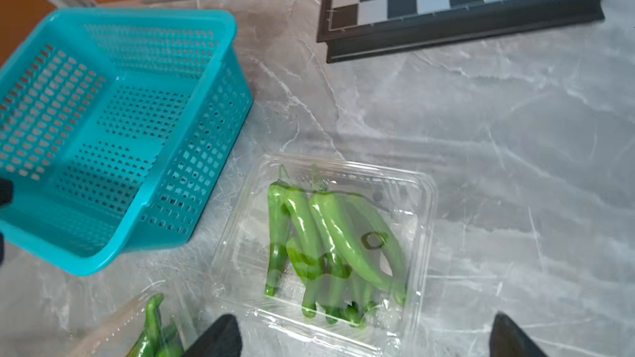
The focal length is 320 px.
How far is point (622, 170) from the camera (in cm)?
27.7
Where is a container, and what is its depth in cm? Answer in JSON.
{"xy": [401, 191], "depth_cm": 32.1}
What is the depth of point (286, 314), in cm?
30.1
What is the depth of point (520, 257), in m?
0.270
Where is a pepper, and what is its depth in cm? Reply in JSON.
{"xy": [335, 217], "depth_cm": 26.1}
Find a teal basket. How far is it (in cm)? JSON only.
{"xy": [105, 119], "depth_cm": 49.1}
